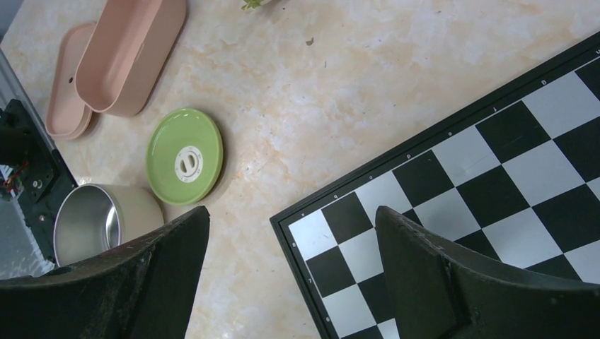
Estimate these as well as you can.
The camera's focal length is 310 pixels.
- Left or right of the gripper: the chessboard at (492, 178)?
- Right
- Teleop check — nudging the hand 30 millimetres forward, would it still be short of the chessboard?
- Yes
